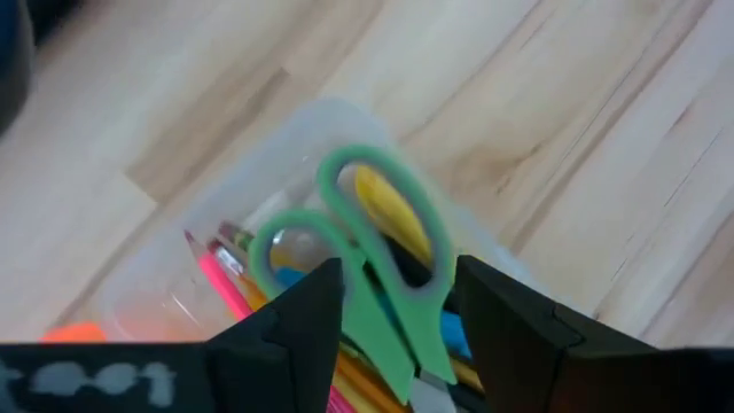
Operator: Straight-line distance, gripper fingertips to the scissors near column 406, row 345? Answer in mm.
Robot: 61
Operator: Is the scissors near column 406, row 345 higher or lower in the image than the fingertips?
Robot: lower
